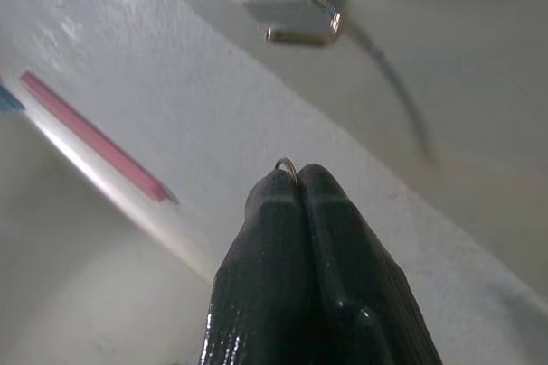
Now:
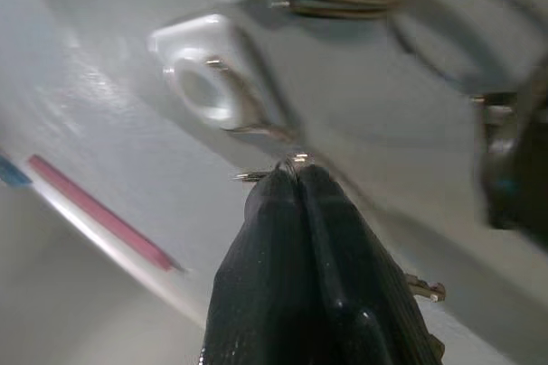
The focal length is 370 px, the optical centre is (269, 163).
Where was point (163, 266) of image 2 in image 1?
[158, 197]
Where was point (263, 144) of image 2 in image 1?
[290, 14]
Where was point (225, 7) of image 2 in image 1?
out of view
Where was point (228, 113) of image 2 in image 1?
out of view
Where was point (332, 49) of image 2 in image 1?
out of view
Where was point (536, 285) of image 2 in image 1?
out of view
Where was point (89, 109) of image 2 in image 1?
[88, 2]
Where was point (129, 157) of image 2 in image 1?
[130, 63]
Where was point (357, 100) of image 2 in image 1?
out of view
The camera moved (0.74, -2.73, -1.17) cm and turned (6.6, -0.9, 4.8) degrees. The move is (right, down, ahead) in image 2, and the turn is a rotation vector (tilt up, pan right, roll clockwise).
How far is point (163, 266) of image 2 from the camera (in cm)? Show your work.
Match in image 1: (158, 197)
Lens distortion: small
Corrected for the turn = (158, 197) rotated by (-6.6, 0.9, -4.8) degrees = (167, 249)
Disparity in y = 249 − 266 = -17 px
Pixels from centre = 249 − 163 = 86 px
Depth = (focal length × move down − pixels from centre × move ahead) ÷ disparity = (370 × (-2.73) − 86 × (-1.17)) ÷ (-17) = (-1010.1 − (-100.62)) ÷ (-17) = -909.48 ÷ (-17) = 53.5 cm
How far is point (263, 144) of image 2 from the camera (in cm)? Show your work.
Match in image 1: (290, 14)
Lens distortion: small
Corrected for the turn = (290, 14) rotated by (-6.6, 0.9, -4.8) degrees = (285, 60)
Disparity in y = 60 − 144 = -84 px
Pixels from centre = 60 − 163 = -103 px
Depth = (focal length × move down − pixels from centre × move ahead) ÷ disparity = (370 × (-2.73) − (-103) × (-1.17)) ÷ (-84) = (-1010.1 − 120.51) ÷ (-84) = -1130.61 ÷ (-84) = 13.5 cm
